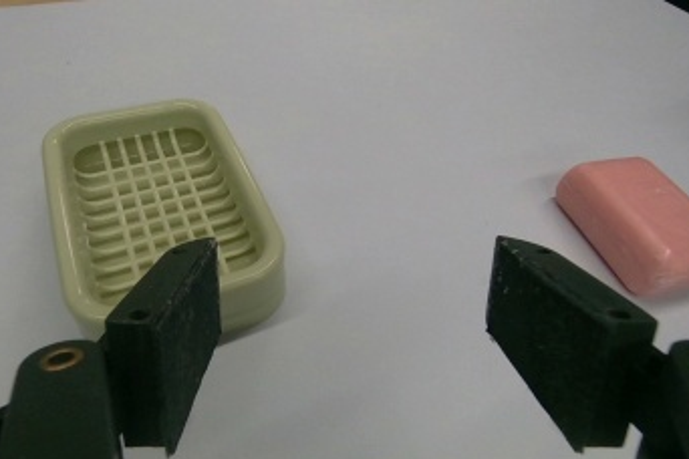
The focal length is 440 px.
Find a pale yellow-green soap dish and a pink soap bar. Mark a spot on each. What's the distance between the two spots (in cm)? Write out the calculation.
Pale yellow-green soap dish: at (152, 188), depth ≈ 20.8 cm
Pink soap bar: at (665, 246), depth ≈ 20.6 cm
Difference in the image plane ≈ 24.6 cm
Depth difference = 20.8 − 20.6 = 0.2 cm
Total distance = √(difference in the image plane² + depth difference²) = √(24.6² + 0.2²) = 24.6 cm
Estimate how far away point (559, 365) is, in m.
0.078
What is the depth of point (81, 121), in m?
0.212
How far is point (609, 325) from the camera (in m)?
0.067
